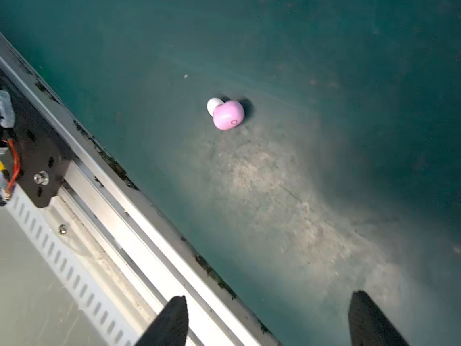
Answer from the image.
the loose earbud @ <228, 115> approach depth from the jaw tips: 10.4 cm.
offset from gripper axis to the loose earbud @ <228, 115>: 1.8 cm to the left, then 2.8 cm up.
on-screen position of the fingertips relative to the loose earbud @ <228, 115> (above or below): Below.
